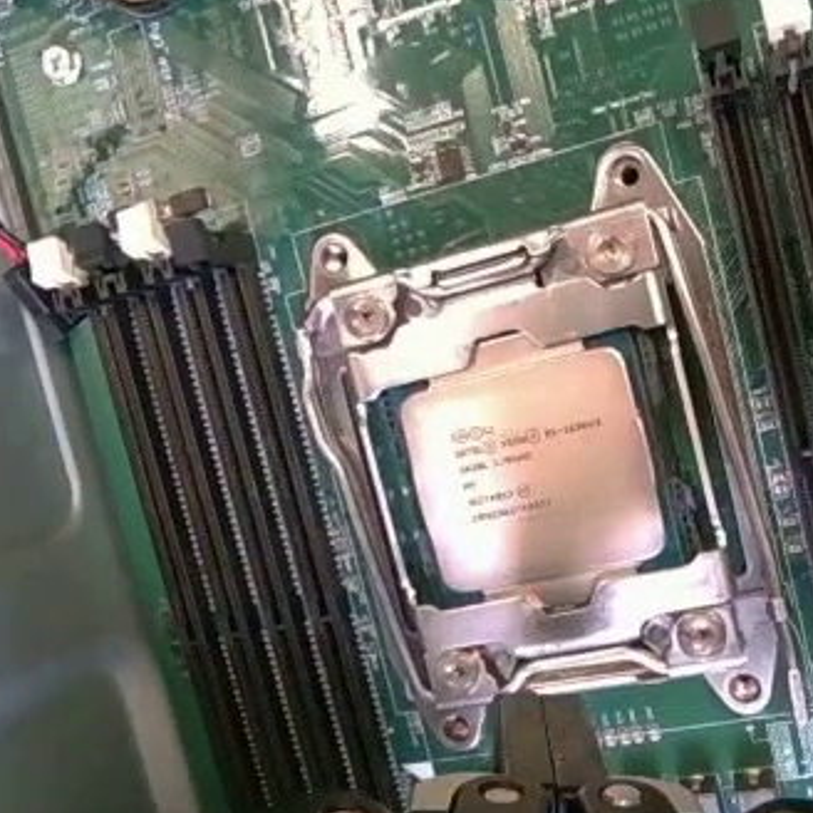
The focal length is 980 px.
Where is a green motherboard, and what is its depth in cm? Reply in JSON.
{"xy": [417, 75], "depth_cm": 17.9}
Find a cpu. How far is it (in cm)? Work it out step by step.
Pixel: (524, 467)
Edge pixels: (416, 496), (648, 444)
Size in the image = √((648 − 416)² + (496 − 444)²) = 238 px
Actual size ≈ 4.4 cm
Depth = focal length × actual size ÷ size in the image = 980 × 4.4 ÷ 238 = 18.1 cm
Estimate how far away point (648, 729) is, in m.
0.19
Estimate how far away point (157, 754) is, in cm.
21.3
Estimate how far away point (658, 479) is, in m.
0.17
